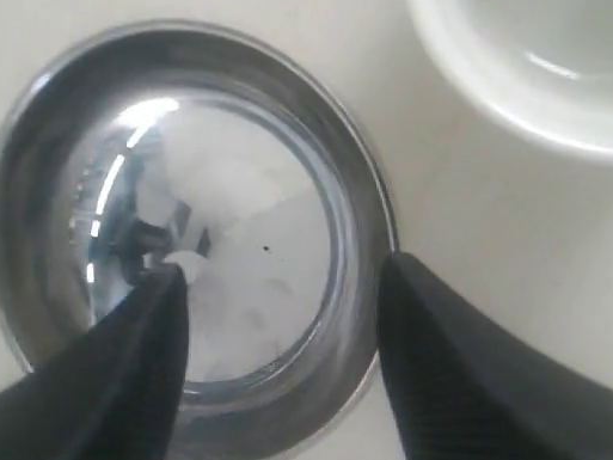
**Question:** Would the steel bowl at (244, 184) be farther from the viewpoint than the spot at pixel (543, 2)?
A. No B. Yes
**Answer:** B.

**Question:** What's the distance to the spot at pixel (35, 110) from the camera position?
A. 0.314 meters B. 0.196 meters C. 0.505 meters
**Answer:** B.

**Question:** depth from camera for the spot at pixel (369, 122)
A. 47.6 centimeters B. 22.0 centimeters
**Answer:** B.

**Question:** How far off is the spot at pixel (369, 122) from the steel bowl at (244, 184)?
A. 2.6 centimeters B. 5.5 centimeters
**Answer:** B.

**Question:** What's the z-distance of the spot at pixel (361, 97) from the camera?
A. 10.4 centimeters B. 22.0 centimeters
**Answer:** B.

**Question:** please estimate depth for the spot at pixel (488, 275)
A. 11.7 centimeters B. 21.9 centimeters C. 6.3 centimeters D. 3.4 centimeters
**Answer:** B.

